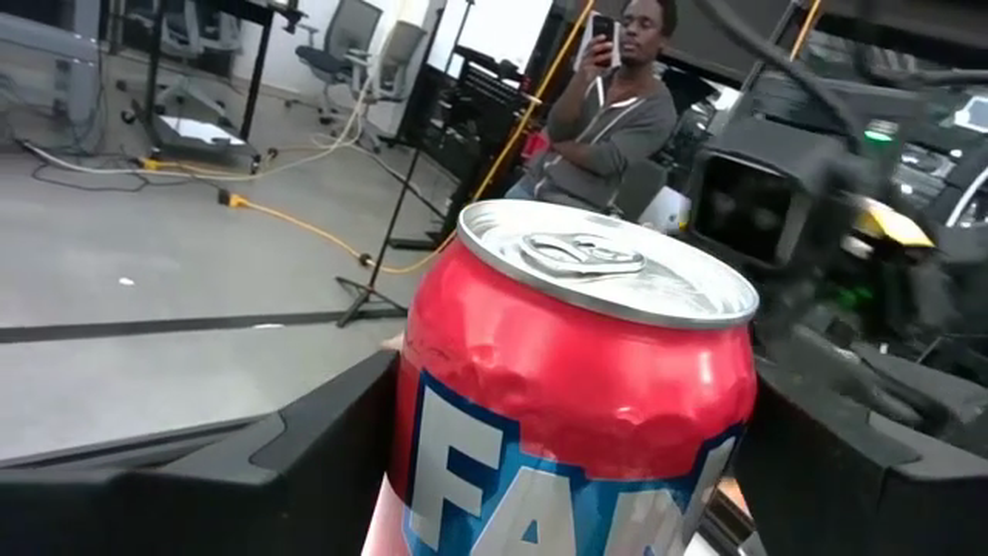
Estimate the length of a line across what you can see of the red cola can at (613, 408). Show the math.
Physical span ≈ 5.5 cm
Edges: (400, 368), (740, 433)
Apparent span = sqrt((740 - 400)^2 + (433 - 368)^2) = 346 px
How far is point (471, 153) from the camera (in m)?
2.43
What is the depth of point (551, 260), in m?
0.08
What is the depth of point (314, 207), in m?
2.90
